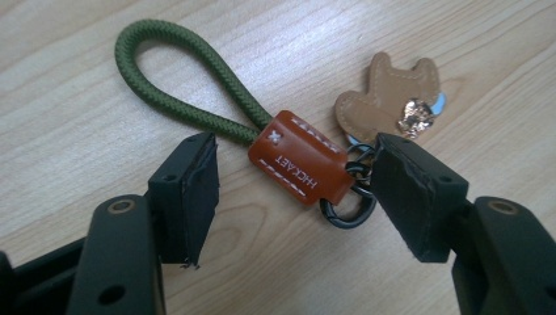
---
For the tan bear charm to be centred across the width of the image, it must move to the left.
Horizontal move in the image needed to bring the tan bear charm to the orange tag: left.
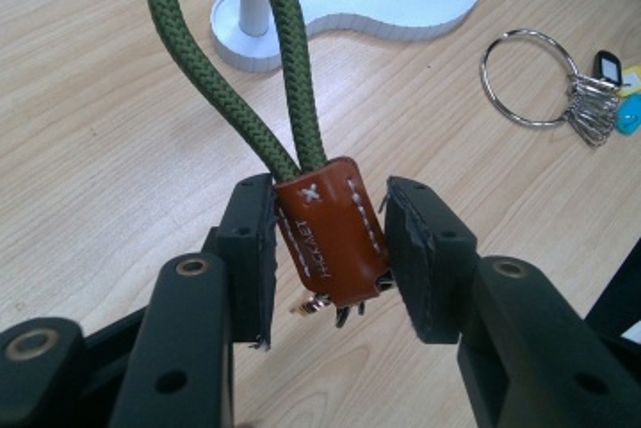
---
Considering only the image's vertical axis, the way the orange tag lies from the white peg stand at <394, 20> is down.
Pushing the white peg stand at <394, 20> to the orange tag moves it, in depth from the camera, closer
